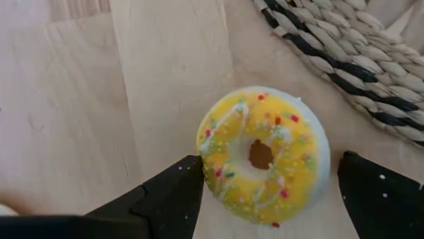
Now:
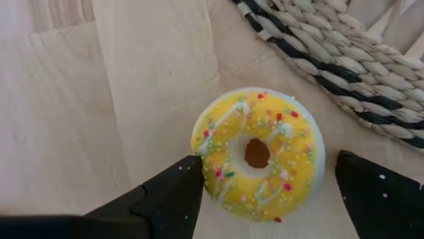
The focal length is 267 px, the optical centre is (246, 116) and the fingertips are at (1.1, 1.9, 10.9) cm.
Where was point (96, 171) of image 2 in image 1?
[109, 162]
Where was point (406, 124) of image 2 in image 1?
[421, 126]
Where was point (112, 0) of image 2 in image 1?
out of view
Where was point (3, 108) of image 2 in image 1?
[22, 96]
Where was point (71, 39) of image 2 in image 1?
[87, 29]
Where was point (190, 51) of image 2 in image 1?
[205, 45]
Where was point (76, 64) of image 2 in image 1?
[92, 54]
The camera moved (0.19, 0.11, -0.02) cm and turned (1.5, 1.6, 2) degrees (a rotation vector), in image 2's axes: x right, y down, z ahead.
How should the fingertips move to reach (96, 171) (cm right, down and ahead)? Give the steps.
In image 1: (109, 162)
Lens distortion: small
Without the rotation = (109, 162) rotated by (-1.5, -1.6, -2) degrees = (101, 175)
Parallax in x = 101 - 96 = 5 px, too small to triangulate
Depth by eye ~ 10.7 cm
Right of the camera = (x - centre x) * depth / focal length = (96 - 246) * 10.7 / 267 = -6.0 cm
Down from the camera = (y - centre y) * depth / focal length = (171 - 116) * 10.7 / 267 = 2.2 cm
Offset = (right, down, depth) - fingertips = (-6.0, 2.2, 10.7) - (1.1, 1.9, 10.9) = (-7.1, 0.3, -0.2) cm
Between the fingers? no
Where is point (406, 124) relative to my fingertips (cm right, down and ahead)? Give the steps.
In image 1: (421, 126)
Lens distortion: small
Without the rotation = (421, 126) rotated by (-1.5, -1.6, -2) degrees = (411, 127)
Parallax in x = 411 - 406 = 5 px, too small to triangulate
Depth by eye ~ 10.0 cm
Right of the camera = (x - centre x) * depth / focal length = (406 - 246) * 10.0 / 267 = 6.0 cm
Down from the camera = (y - centre y) * depth / focal length = (124 - 116) * 10.0 / 267 = 0.3 cm
Offset = (right, down, depth) - fingertips = (6.0, 0.3, 10.0) - (1.1, 1.9, 10.9) = (4.9, -1.6, -0.9) cm
Between the fingers? no
